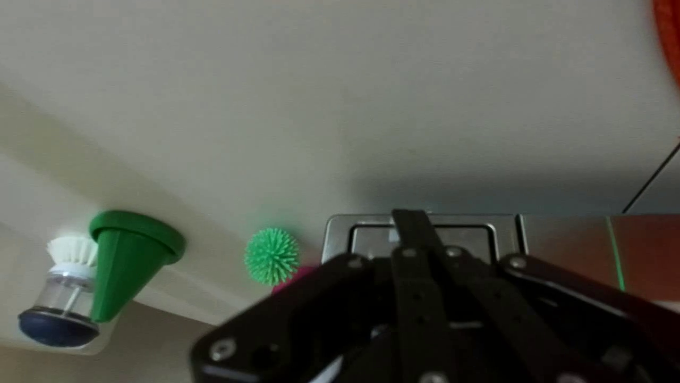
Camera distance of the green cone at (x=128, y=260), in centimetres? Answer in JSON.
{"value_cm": 28.0}
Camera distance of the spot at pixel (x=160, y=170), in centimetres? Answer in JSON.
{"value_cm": 23.4}
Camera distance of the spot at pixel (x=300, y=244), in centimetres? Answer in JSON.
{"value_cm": 29.0}
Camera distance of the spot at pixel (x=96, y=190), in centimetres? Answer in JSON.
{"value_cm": 26.5}
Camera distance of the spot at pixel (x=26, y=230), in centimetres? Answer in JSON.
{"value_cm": 34.2}
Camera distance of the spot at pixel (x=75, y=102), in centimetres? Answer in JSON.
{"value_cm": 19.3}
